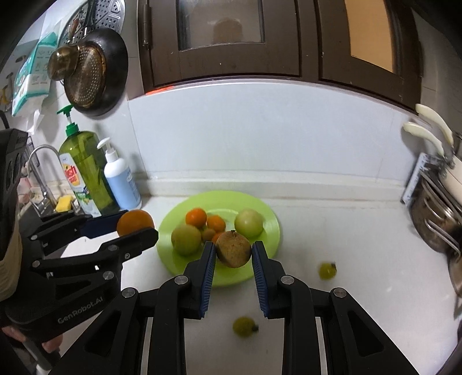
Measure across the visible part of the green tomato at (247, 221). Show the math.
Physical size ≈ 4.9 cm
Edges: (237, 215), (262, 231)
Apparent size = sqrt((262 - 237)^2 + (231 - 215)^2) = 30 px
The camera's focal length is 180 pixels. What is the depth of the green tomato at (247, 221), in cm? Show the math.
Depth = focal length * physical size / apparent size = 180 * 4.9 / 30 = 29.4 cm
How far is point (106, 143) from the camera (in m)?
0.28
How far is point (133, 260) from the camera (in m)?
0.27
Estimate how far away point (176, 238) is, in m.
0.26
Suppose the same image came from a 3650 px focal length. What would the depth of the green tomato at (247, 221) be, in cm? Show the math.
Depth = focal length * physical size / apparent size = 3650 * 4.9 / 30 = 596.2 cm
